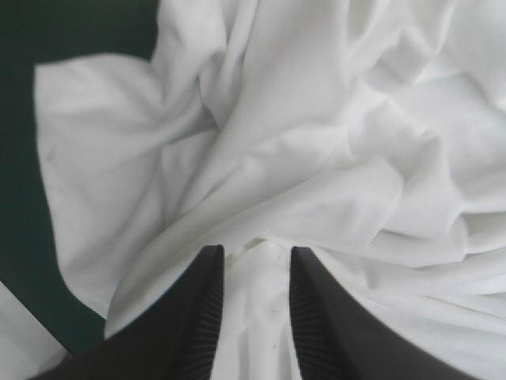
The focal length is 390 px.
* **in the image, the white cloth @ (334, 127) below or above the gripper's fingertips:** above
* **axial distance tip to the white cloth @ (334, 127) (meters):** 0.06
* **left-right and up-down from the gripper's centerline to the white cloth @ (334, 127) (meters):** right 0.03 / up 0.03
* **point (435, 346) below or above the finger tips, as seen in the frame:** below
